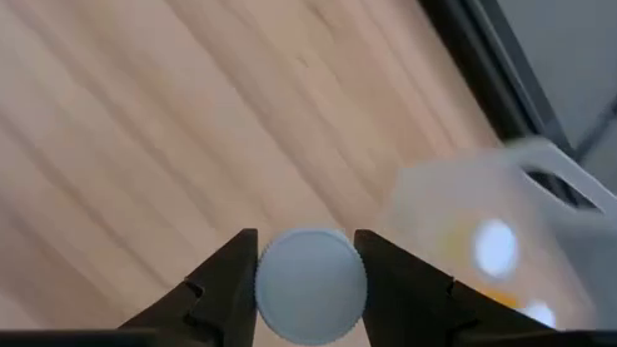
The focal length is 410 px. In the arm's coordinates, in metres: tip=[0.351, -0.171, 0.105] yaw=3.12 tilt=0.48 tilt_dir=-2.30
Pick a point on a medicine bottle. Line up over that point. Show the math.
Medicine bottle: at (311, 286)
Where the gripper would land: (311, 244)
Offset right in the image ≈ -0.008 m
Offset up in the image ≈ -0.006 m
Image right, in the arm's axes = (cos(yaw), sin(yaw)) = (cos(3.12), sin(3.12)) = (-1.000, 0.022)
Image up, in the arm's axes = (-sin(yaw), cos(yaw)) = (-0.022, -1.000)
Move = offset right · image right + offset up · image up = -0.008 · (-1.000, 0.022) + (-0.006) · (-0.022, -1.000) = (0.008, 0.006) m
New position = tip + move = (0.351, -0.171) + (0.008, 0.006) = (0.359, -0.165) m
Length of the move = √(0.008² + 0.006²) = 0.010 m
Lined up already (within 0.02 m)? 0.010 < 0.02, so yes
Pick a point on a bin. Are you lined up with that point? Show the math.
Bin: at (526, 242)
Where the gripper would land: (311, 244)
Offset right in the image ≈ 0.230 m
Offset up in the image ≈ -0.030 m
Image right, in the arm's axes = (cos(yaw), sin(yaw)) = (cos(3.12), sin(3.12)) = (-1.000, 0.022)
Image up, in the arm's axes = (-sin(yaw), cos(yaw)) = (-0.022, -1.000)
Move = offset right · image right + offset up · image up = 0.230 · (-1.000, 0.022) + (-0.030) · (-0.022, -1.000) = (-0.229, 0.035) m
New position = tip + move = (0.351, -0.171) + (-0.229, 0.035) = (0.122, -0.136) m
Length of the move = √((-0.229)² + 0.035²) = 0.232 m
Lined up (within 0.02 m)? 0.232 ≥ 0.02, so no
